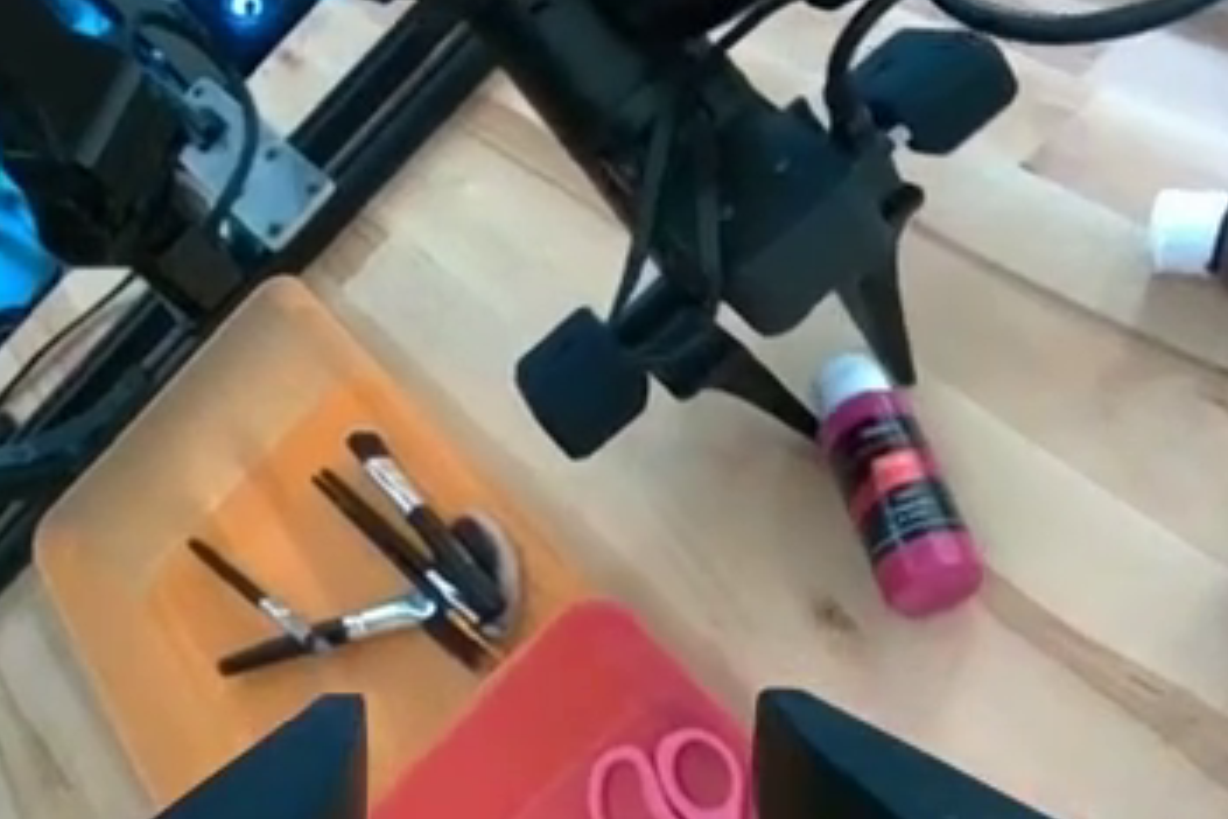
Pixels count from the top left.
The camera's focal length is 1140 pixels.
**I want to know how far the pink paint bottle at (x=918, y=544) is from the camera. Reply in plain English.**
Depth: 372 mm.

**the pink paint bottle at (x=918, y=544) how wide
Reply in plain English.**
31 mm

